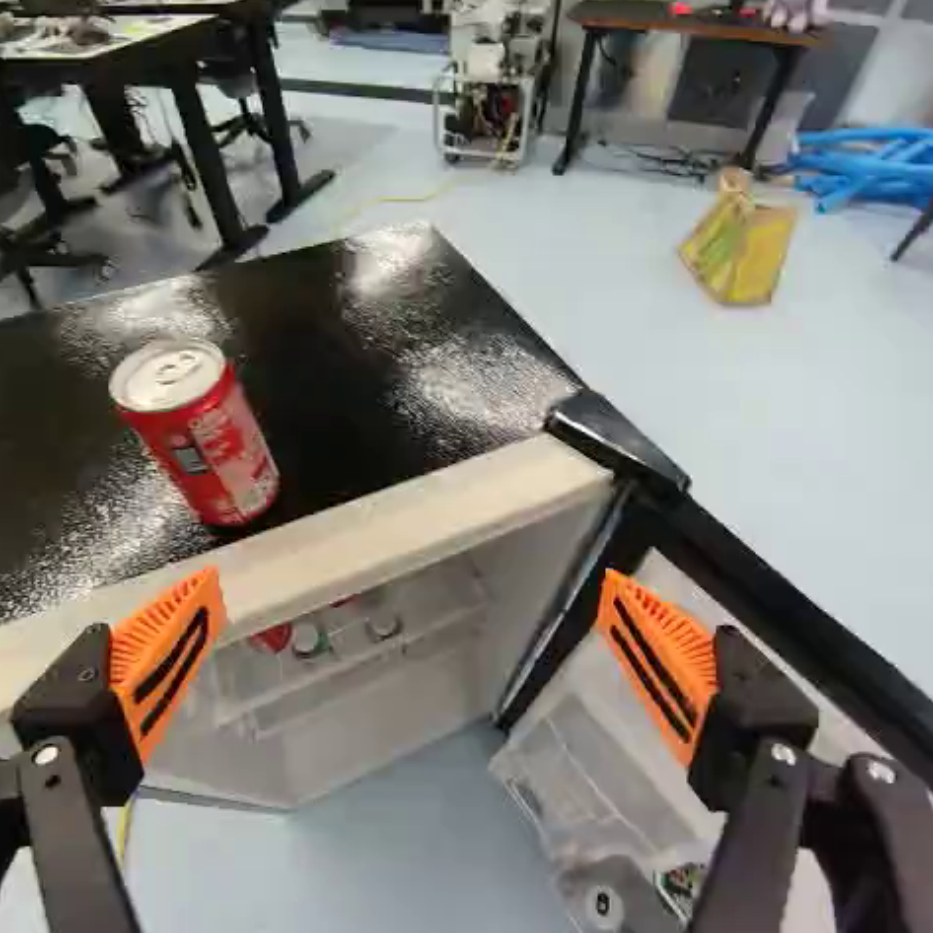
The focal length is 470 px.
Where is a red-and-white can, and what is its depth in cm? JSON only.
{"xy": [176, 389], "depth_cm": 23.0}
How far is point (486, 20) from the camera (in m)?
2.20
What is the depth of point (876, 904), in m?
0.08
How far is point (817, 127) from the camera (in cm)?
248.7
